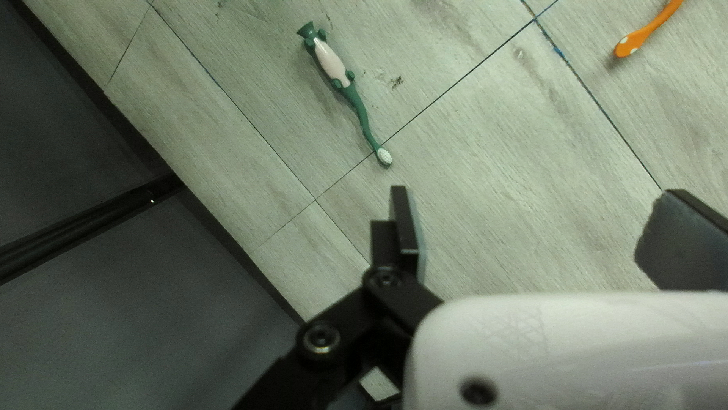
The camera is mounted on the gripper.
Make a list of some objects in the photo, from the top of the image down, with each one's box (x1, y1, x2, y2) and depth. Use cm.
orange toothbrush: [614, 0, 683, 57], 33.5 cm
green toothbrush: [297, 22, 392, 166], 43.1 cm

